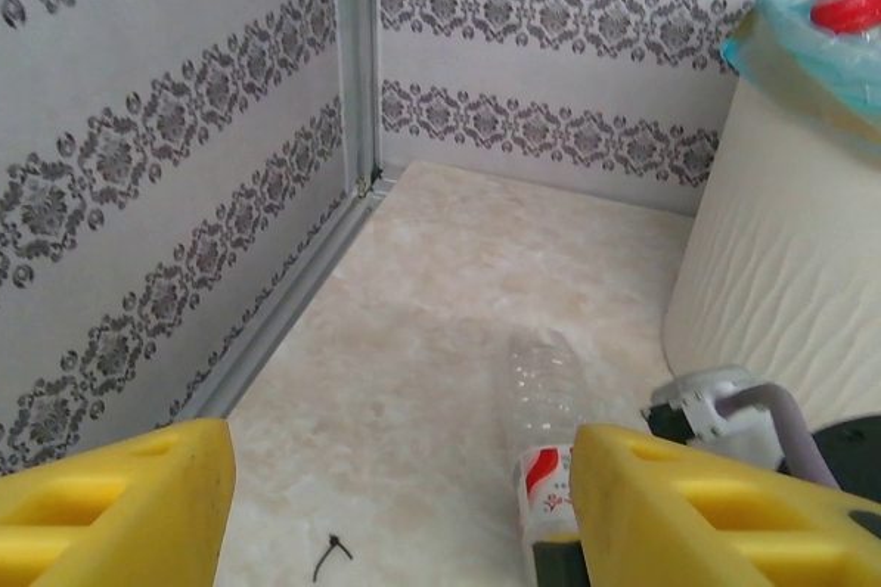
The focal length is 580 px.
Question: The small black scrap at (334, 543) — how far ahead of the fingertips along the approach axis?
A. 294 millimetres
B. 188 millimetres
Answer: B.

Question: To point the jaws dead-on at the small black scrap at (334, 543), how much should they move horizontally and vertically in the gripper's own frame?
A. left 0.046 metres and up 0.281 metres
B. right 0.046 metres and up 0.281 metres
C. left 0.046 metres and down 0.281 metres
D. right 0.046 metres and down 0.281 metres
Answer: C.

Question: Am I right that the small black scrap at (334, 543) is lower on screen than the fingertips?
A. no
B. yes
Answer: B.

